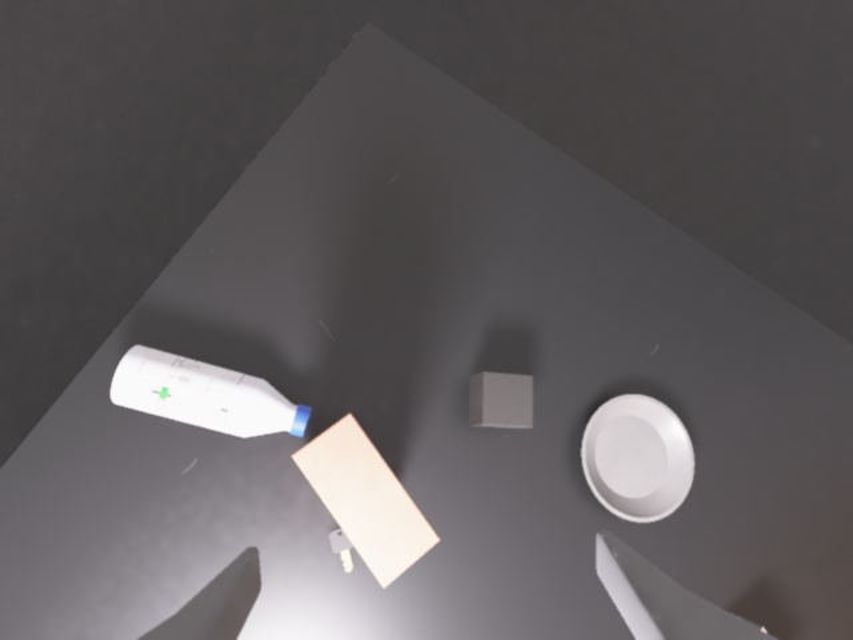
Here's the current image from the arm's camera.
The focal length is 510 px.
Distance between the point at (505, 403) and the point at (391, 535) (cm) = 24
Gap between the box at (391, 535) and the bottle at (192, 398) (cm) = 1
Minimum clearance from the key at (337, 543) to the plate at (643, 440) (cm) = 26
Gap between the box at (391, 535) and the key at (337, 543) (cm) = 1
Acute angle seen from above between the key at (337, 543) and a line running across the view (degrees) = 74
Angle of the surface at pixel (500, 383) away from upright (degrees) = 90
